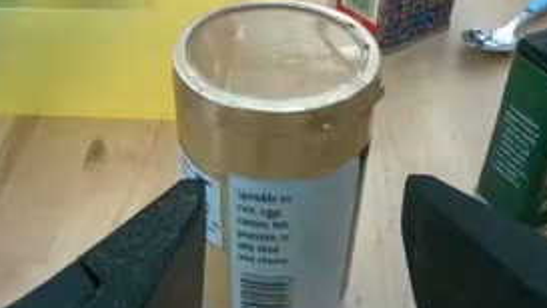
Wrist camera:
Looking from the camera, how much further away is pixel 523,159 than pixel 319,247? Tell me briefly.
Roughly 6.0 cm farther from the camera.
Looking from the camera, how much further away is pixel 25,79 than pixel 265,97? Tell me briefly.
Roughly 14.0 cm farther from the camera.
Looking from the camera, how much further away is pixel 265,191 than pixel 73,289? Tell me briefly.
Roughly 11.1 cm farther from the camera.
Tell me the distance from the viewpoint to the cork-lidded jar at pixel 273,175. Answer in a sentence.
I'd say 17.6 cm.
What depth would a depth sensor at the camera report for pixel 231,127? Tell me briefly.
Estimated at 16.8 cm.
